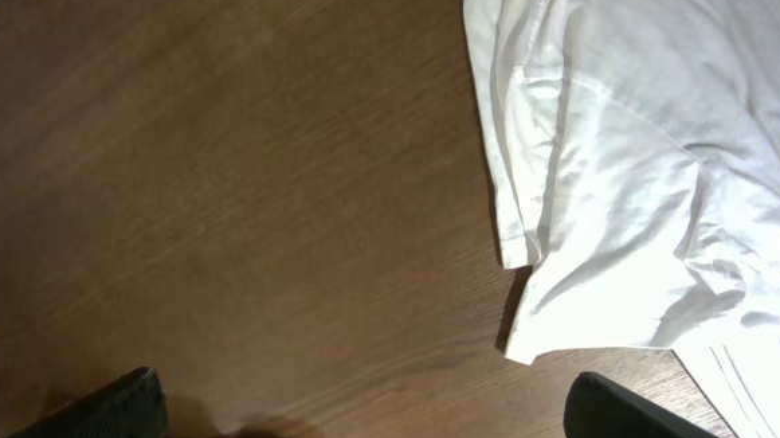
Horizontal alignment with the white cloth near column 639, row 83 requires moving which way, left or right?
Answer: Right for the white cloth near column 639, row 83.
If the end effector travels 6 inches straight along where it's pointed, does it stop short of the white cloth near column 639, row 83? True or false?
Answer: True.
